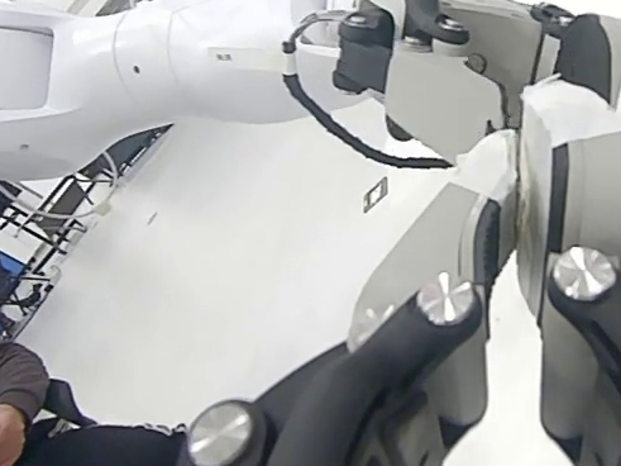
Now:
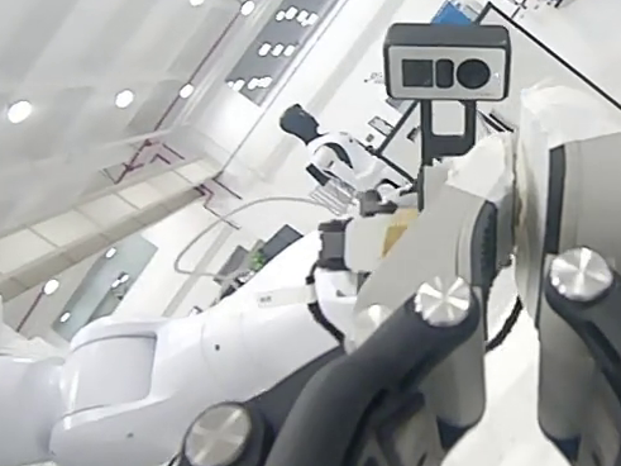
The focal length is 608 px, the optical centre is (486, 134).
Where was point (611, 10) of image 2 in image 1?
out of view
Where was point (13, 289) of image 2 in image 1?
out of view
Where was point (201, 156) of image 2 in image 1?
out of view
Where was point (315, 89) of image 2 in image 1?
out of view
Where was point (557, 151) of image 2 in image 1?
moved
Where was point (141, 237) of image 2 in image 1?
out of view
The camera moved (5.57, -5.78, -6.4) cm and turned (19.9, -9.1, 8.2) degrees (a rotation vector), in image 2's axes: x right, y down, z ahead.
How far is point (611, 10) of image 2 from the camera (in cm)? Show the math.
Same point in image 1: out of view, so can't triangulate
Depth by eye ≈ 516.4 cm
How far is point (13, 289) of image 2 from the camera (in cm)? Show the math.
Same point in image 1: out of view, so can't triangulate
Depth by eye ≈ 499.3 cm
